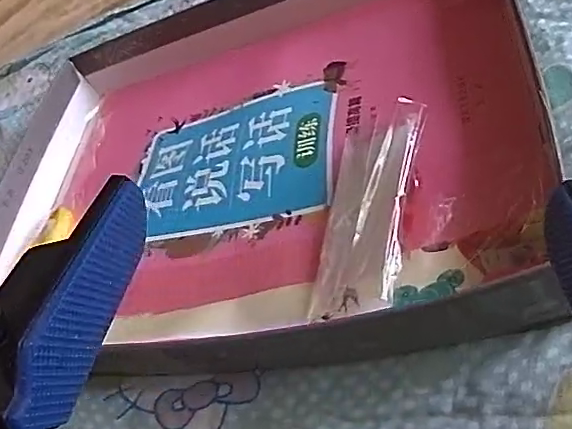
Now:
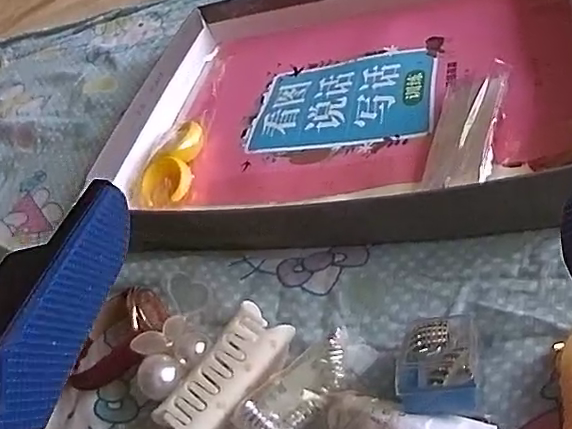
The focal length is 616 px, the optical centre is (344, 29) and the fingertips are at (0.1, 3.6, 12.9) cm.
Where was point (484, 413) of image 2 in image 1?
out of view
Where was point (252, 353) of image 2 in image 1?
out of view
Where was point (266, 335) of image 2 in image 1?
out of view
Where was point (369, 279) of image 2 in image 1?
[261, 420]
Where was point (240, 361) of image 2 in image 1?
out of view
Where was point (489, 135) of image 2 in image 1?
[395, 214]
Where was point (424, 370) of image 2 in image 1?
out of view
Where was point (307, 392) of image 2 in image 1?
out of view
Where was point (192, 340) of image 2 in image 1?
out of view
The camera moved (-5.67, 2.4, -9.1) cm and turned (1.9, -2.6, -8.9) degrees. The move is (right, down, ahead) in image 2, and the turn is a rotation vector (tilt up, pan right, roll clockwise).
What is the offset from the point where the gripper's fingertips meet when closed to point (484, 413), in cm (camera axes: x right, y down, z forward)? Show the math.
Match in image 1: out of view, so can't triangulate
Depth ≈ 21.5 cm
Right of the camera ≈ 5.8 cm
Down from the camera ≈ 16.0 cm
Offset = (right, down, depth) - fingertips = (5.8, 16.0, 21.5) - (0.1, 3.6, 12.9) = (5.7, 12.4, 8.6) cm
Between the fingers? no
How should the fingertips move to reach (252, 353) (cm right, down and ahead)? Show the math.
Match in image 1: out of view, so can't triangulate
Depth ≈ 23.9 cm
Right of the camera ≈ -4.0 cm
Down from the camera ≈ 14.1 cm
Offset = (right, down, depth) - fingertips = (-4.0, 14.1, 23.9) - (0.1, 3.6, 12.9) = (-4.1, 10.5, 11.0) cm
Between the fingers? no
